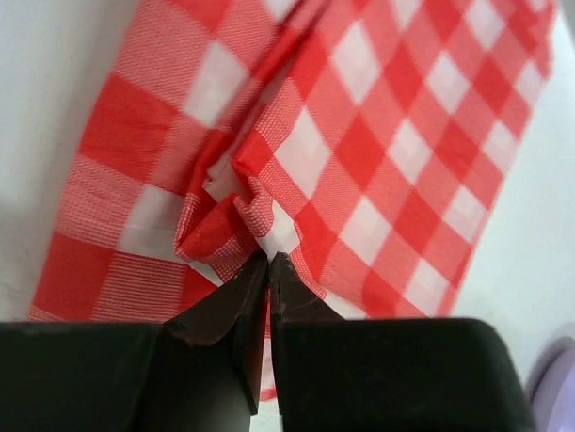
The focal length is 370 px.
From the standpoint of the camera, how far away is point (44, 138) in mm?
138

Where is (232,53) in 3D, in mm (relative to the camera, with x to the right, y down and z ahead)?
(-23, -69, 157)

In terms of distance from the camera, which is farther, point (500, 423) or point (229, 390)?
point (229, 390)

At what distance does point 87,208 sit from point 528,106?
0.309 meters

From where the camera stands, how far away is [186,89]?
14.8 cm

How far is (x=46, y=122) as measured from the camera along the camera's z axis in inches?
5.42

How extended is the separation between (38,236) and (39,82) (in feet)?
0.189

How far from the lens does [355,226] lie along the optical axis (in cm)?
20.6

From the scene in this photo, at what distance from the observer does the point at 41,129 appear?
0.137m

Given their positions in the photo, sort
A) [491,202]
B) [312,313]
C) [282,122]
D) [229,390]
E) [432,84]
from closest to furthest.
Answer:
[229,390]
[312,313]
[282,122]
[432,84]
[491,202]

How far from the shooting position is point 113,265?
142mm

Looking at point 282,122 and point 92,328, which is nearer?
point 92,328

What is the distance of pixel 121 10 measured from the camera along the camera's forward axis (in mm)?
147

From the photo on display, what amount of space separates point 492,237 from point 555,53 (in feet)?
0.639

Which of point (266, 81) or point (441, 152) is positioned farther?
point (441, 152)

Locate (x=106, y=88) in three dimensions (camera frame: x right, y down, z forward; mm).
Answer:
(-67, -47, 136)

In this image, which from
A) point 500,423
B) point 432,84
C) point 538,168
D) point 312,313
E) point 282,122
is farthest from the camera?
point 538,168

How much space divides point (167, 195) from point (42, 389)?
0.127m

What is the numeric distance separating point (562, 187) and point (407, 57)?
0.296m

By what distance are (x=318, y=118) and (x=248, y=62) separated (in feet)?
0.137

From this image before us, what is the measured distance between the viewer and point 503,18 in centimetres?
26.3

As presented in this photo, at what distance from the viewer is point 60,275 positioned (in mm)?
135

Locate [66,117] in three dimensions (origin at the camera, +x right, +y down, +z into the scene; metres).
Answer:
(-0.085, -0.038, 0.141)
